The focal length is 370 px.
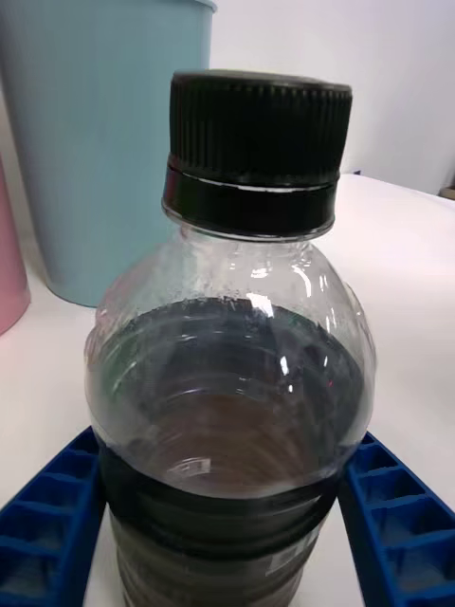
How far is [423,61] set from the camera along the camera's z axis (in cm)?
79.9

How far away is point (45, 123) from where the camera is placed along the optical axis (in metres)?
0.242

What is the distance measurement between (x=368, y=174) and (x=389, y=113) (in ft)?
0.430

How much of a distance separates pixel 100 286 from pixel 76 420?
0.395ft

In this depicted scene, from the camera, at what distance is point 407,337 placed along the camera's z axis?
32.0 centimetres

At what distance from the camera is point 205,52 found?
0.265 meters

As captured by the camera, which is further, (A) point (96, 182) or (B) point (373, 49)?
(B) point (373, 49)

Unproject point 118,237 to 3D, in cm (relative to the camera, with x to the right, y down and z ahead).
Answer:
(-8.3, -5.2, 28.5)

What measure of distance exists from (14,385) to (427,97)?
1.051 metres

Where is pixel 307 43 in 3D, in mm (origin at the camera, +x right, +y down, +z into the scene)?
(125, -404, 569)

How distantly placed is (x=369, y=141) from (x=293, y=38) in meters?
0.347

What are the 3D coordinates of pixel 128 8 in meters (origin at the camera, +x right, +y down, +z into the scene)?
(-0.056, -0.171, 0.212)

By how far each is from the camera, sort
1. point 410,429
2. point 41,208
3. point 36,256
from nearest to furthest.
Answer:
point 410,429 → point 41,208 → point 36,256

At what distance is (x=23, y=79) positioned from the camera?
23.1 cm

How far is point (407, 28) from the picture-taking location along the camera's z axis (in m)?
0.711

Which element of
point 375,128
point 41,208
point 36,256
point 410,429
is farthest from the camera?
point 375,128

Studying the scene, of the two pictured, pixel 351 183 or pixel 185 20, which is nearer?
pixel 185 20

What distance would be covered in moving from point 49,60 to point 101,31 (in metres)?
0.036

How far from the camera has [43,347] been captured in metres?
0.274

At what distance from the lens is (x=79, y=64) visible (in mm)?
221

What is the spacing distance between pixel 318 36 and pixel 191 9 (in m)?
0.447

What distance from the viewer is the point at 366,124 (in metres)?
0.778

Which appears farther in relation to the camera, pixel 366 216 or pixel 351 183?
pixel 351 183
